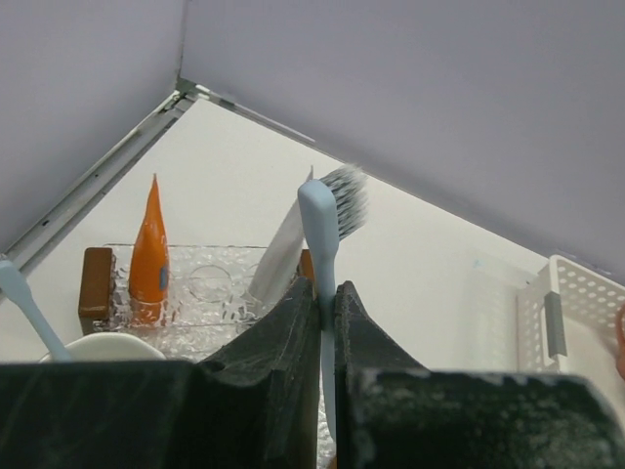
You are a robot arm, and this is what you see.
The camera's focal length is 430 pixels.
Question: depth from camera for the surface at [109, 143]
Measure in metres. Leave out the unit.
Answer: 0.534

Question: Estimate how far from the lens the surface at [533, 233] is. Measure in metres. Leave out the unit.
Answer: 0.631

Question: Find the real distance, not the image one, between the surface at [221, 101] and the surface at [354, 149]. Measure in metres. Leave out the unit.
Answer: 0.207

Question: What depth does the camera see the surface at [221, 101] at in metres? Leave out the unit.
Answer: 0.629

